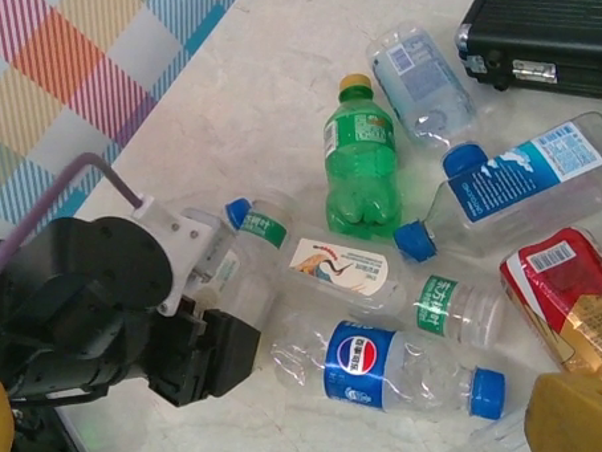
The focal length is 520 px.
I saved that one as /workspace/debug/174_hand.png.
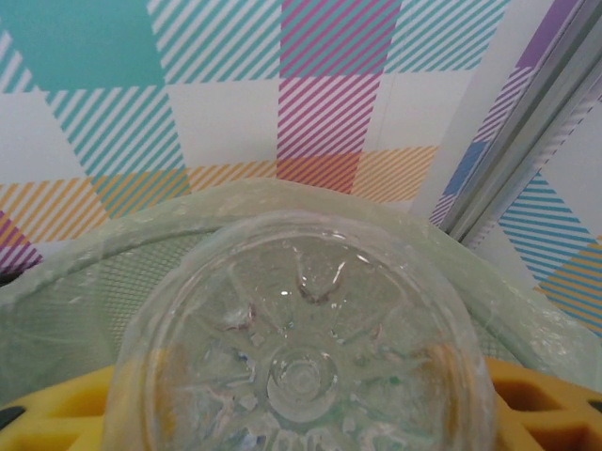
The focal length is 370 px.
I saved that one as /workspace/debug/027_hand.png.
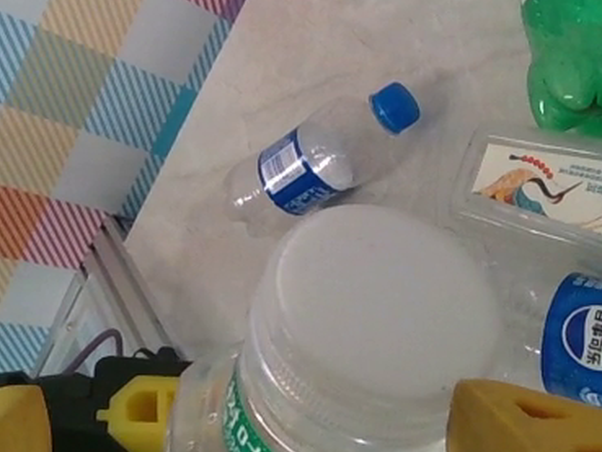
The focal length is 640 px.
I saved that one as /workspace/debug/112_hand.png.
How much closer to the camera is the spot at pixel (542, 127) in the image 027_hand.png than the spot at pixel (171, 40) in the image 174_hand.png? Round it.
38 cm

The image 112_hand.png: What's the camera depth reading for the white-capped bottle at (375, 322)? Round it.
10 cm

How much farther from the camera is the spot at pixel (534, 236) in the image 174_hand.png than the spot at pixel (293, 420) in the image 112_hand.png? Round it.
28 cm

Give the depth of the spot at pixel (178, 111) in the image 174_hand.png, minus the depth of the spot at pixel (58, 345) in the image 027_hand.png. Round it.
50 cm

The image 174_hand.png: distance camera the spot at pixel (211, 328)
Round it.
37 cm

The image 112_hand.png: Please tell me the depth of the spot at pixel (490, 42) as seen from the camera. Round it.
41 cm

